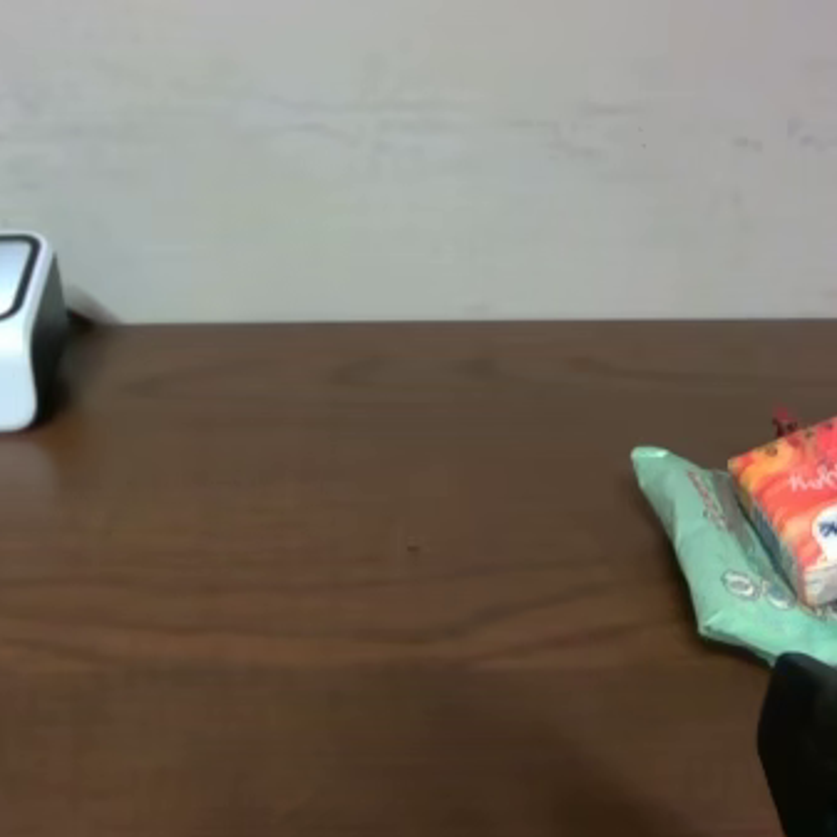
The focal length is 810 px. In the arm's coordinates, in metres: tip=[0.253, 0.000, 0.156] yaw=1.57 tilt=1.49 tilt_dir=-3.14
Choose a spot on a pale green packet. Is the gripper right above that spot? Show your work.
Pale green packet: at (751, 609)
Spot straight below the gripper: below the image
Offset right in the image ~ 0.153 m
Offset up in the image ~ 0.176 m
Image right, in the arm's axes = (cos(yaw), sin(yaw)) = (cos(1.57), sin(1.57)) = (0.001, 1.000)
Image up, in the arm's axes = (-sin(yaw), cos(yaw)) = (-1.000, 0.001)
Move = offset right * image right + offset up * image up = 0.153 * (0.001, 1.000) + 0.176 * (-1.000, 0.001) = (-0.176, 0.153) m
Target = tip + move = (0.253, 0.000) + (-0.176, 0.153) = (0.077, 0.153) m
Distance to move = sqrt((-0.176)**2 + 0.153**2) = 0.233 m
Lined up (within 0.02 m)? 0.233 >= 0.02, so no
